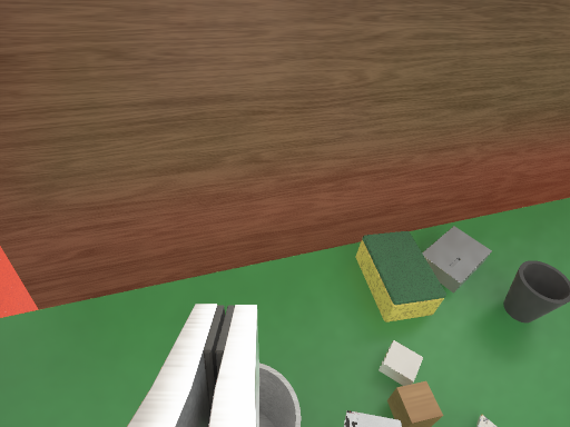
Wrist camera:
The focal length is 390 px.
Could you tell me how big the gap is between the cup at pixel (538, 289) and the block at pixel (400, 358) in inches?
5 in
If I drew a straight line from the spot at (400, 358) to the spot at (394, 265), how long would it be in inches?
4 in
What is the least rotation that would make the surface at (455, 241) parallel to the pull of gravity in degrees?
90°
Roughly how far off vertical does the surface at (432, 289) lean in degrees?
90°
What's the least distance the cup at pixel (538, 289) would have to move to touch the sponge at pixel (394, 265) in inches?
3 in
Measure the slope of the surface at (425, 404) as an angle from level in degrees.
0°
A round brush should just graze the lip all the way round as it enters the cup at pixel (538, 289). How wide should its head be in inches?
2 in
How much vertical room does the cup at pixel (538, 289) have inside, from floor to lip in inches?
2 in
